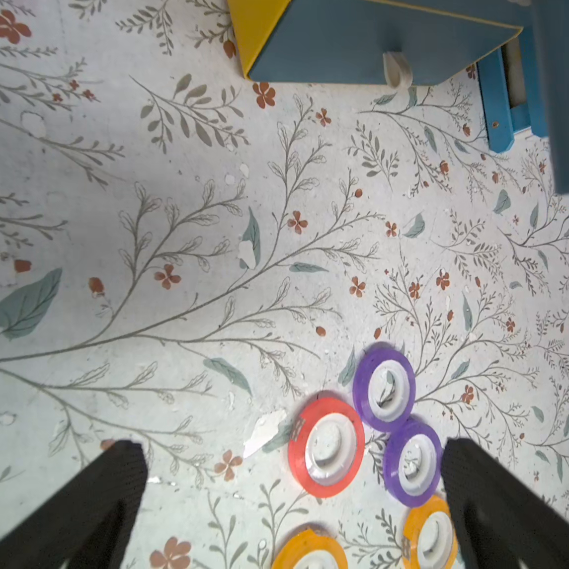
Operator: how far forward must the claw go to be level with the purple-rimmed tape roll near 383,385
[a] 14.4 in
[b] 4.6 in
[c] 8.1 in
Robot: b
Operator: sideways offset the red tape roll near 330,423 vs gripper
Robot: 0.7 in to the right
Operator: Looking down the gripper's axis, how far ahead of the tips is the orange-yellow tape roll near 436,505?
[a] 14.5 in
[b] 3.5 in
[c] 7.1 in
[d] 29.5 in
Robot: b
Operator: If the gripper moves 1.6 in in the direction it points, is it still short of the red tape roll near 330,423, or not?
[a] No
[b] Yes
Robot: b
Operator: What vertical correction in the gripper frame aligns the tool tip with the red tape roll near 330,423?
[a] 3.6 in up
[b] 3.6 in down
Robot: b
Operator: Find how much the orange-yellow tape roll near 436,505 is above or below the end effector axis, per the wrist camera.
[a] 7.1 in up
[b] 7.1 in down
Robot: b
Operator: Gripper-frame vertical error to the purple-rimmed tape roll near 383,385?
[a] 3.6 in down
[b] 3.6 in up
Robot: a
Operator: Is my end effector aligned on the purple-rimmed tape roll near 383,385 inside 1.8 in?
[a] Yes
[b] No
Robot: b
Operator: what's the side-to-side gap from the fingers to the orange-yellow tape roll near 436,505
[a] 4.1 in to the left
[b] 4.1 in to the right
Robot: b
